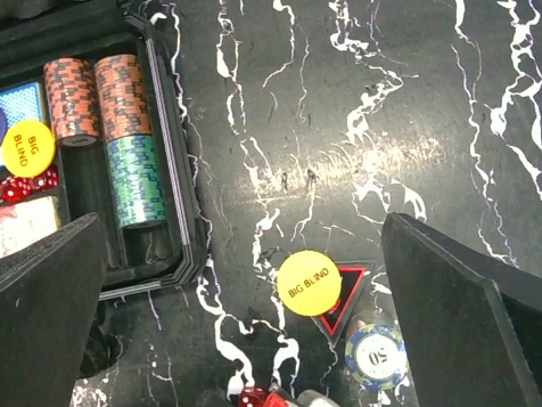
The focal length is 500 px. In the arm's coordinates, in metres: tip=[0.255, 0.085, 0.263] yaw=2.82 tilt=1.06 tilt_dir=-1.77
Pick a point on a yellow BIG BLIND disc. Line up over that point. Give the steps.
Yellow BIG BLIND disc: at (309, 275)
Where the gripper would land: (307, 237)
Error right in the image ≈ 0.001 m
Error up in the image ≈ -0.029 m
Image right, in the arm's axes = (cos(yaw), sin(yaw)) = (cos(2.82), sin(2.82)) = (-0.949, 0.316)
Image up, in the arm's axes = (-sin(yaw), cos(yaw)) = (-0.316, -0.949)
Move = error right × image right + error up × image up = 0.001 × (-0.949, 0.316) + (-0.029) × (-0.316, -0.949) = (0.008, 0.028) m
Goal = tip + move = (0.255, 0.085) + (0.008, 0.028) = (0.263, 0.113) m
Length of the move = √(0.008² + 0.028²) = 0.029 m
Lined up before moving (within 0.02 m)? 0.029 ≥ 0.02, so no
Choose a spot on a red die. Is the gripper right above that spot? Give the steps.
Red die: at (252, 397)
Where the gripper would land: (307, 237)
Error right in the image ≈ -0.043 m
Error up in the image ≈ -0.118 m
Image right, in the arm's axes = (cos(yaw), sin(yaw)) = (cos(2.82), sin(2.82)) = (-0.949, 0.316)
Image up, in the arm's axes = (-sin(yaw), cos(yaw)) = (-0.316, -0.949)
Move = error right × image right + error up × image up = -0.043 × (-0.949, 0.316) + (-0.118) × (-0.316, -0.949) = (0.078, 0.098) m
Goal = tip + move = (0.255, 0.085) + (0.078, 0.098) = (0.333, 0.183) m
Length of the move = √(0.078² + 0.098²) = 0.125 m
Lined up (within 0.02 m)? 0.125 ≥ 0.02, so no
